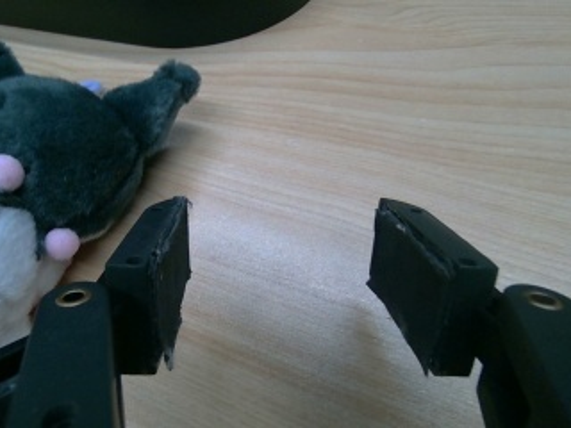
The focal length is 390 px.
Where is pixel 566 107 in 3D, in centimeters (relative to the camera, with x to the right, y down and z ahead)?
(11.1, -4.2, 16.5)

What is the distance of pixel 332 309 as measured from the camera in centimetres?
12.1

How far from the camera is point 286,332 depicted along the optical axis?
0.386 ft

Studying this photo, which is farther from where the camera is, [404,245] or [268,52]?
[268,52]

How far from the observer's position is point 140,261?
0.070 meters

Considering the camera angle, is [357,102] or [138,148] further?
[357,102]

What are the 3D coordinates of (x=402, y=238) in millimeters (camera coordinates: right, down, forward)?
(25, 5, 88)

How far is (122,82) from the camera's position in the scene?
0.635ft

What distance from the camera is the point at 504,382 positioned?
6.8cm

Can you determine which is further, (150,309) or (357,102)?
(357,102)

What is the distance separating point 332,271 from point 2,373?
9.3cm

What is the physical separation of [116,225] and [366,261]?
0.299ft

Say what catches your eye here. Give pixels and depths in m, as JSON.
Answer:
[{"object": "toy", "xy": [33, 152], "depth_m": 0.108}]

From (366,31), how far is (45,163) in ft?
0.551

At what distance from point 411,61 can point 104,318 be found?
0.179 metres

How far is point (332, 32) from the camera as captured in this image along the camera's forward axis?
0.205 metres

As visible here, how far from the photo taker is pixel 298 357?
0.113 metres

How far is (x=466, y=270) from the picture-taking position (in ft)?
0.232
